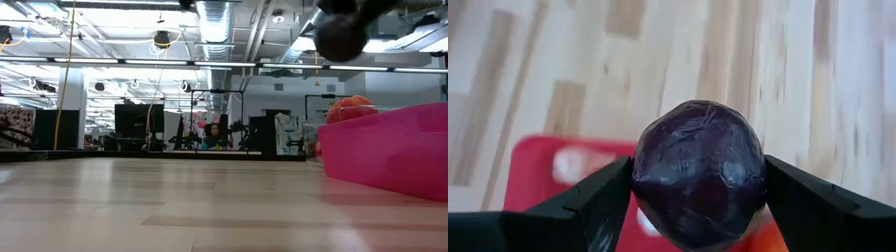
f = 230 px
Could you estimate how far the dark purple ball located at 697,174 is from the camera?
A. 2.2 centimeters B. 8.4 centimeters C. 4.3 centimeters D. 16.5 centimeters
B

